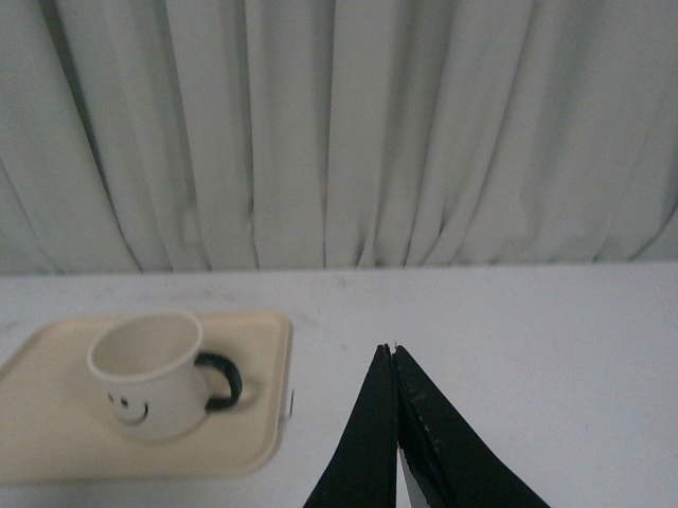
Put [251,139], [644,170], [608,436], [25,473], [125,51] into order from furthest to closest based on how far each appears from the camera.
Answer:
[644,170] > [251,139] > [125,51] > [608,436] > [25,473]

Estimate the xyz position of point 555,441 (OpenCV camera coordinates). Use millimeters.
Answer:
(204, 173, 394)

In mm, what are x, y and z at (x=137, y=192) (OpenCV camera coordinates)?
(-274, -91, 568)

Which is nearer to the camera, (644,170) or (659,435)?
(659,435)

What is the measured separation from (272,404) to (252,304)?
7.51 inches

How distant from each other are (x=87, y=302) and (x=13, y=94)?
27.6 centimetres

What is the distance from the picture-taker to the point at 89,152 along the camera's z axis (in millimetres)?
535

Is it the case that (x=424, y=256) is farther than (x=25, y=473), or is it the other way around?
(x=424, y=256)

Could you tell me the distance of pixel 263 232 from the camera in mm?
607

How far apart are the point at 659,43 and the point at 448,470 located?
1.974ft

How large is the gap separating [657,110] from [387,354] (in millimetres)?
608

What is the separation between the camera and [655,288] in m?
0.614

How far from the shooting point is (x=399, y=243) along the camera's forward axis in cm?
63.1

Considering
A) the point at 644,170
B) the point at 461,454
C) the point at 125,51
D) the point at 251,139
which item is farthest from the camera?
the point at 644,170

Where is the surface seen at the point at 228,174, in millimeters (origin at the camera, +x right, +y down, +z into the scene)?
(-143, -110, 544)

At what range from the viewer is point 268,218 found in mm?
590

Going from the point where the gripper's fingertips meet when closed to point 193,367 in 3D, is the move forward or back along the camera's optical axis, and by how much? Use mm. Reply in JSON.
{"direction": "forward", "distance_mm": 269}

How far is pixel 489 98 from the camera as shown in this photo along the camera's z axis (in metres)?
0.492

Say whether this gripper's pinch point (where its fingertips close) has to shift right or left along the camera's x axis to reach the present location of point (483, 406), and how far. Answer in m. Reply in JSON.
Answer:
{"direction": "right", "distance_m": 0.140}

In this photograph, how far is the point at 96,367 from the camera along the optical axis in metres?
0.344

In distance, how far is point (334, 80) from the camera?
0.475m

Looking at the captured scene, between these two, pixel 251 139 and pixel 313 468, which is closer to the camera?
pixel 313 468

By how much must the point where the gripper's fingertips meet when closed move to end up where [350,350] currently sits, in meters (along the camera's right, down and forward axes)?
(0.005, 0.087, 0.403)

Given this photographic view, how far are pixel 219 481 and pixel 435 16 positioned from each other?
0.513 meters

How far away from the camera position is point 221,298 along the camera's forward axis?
1.956 ft

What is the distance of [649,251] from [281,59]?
2.073ft

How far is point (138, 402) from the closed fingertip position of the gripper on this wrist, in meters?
0.320
